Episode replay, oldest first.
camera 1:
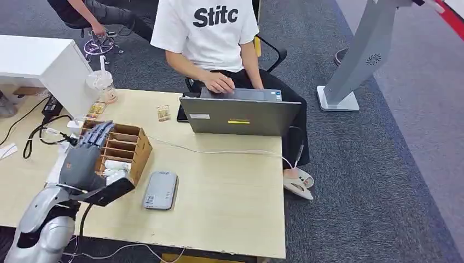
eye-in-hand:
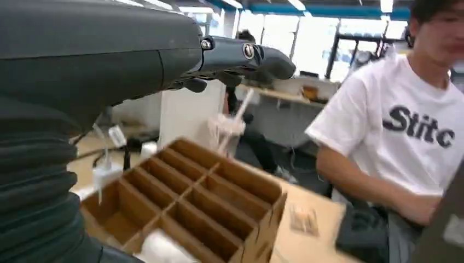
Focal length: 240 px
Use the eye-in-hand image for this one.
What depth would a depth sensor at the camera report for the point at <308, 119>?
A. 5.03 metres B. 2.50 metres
B
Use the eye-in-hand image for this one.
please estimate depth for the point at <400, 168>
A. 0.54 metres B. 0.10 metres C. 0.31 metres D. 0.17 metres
A
